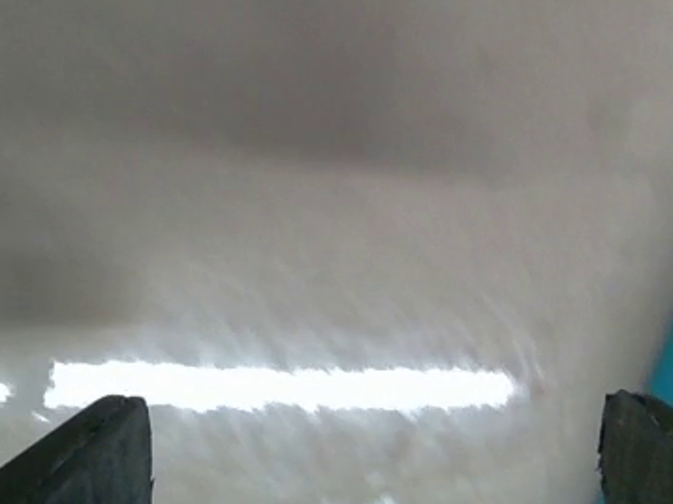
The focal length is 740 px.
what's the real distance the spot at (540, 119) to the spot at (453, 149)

0.017m

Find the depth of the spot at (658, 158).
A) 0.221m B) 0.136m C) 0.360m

B) 0.136m

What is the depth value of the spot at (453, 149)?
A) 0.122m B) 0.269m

A) 0.122m

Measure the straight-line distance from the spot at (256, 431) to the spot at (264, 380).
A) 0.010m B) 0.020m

A) 0.010m

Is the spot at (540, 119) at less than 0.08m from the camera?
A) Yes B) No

B) No

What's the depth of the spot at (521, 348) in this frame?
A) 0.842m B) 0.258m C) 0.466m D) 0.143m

D) 0.143m

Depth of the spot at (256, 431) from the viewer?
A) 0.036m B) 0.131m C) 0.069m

B) 0.131m

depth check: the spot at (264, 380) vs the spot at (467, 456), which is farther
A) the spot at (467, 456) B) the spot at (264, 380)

A) the spot at (467, 456)

